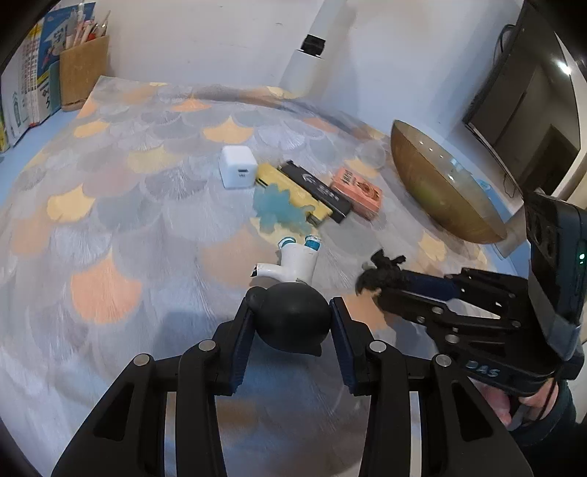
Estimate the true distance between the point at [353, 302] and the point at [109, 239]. My estimate is 7.1 inches.
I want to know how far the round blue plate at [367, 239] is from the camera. I can't tell, because I don't see any round blue plate.
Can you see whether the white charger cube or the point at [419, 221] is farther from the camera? That's the point at [419, 221].
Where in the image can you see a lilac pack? I can't tell, because I don't see any lilac pack.
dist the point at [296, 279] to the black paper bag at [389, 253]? I can't find the black paper bag in this picture.
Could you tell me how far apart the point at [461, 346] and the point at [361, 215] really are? Roughly 6.5 inches.
